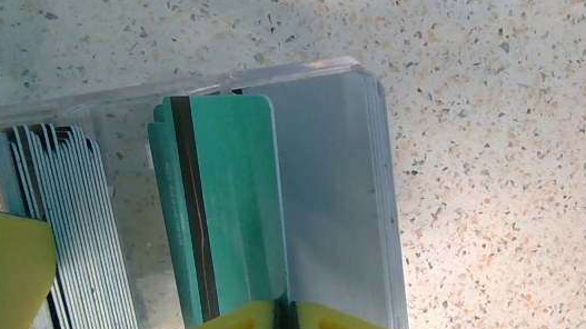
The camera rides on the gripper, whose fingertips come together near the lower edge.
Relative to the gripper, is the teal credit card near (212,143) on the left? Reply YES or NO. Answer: YES
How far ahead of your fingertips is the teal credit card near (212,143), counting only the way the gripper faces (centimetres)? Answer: 1.9
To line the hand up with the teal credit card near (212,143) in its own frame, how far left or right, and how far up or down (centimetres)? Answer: left by 1.6, up by 3.4
